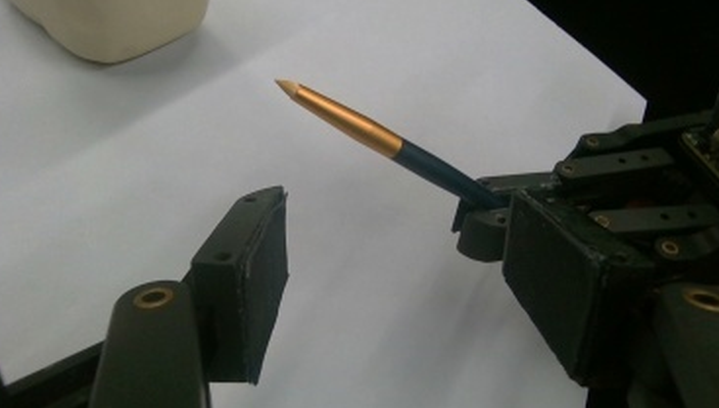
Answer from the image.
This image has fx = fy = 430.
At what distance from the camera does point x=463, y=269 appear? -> ~0.243 m
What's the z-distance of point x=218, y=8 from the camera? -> ~0.265 m
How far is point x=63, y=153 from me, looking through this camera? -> ~0.182 m
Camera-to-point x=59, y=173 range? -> ~0.177 m
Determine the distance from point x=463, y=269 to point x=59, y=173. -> ~0.203 m
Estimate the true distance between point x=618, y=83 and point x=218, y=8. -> ~0.397 m
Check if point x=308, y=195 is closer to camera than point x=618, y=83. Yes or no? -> yes
